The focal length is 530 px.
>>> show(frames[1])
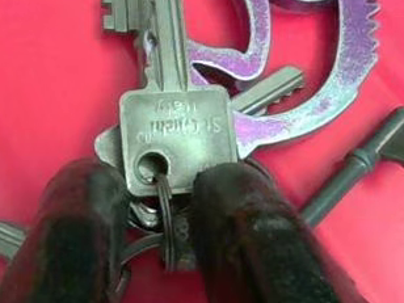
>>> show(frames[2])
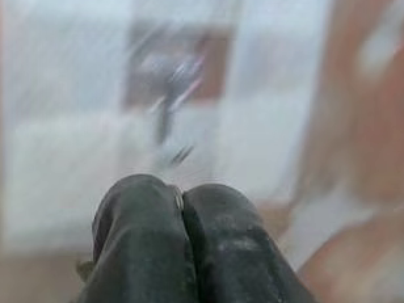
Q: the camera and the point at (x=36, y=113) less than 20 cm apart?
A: Yes.
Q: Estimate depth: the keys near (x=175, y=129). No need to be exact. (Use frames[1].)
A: About 12 cm.
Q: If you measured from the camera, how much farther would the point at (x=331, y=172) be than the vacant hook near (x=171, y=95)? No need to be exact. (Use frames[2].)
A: By about 5 cm.
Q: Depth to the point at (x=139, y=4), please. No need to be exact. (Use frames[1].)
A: It's about 12 cm away.
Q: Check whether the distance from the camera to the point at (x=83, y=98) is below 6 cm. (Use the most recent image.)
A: No.
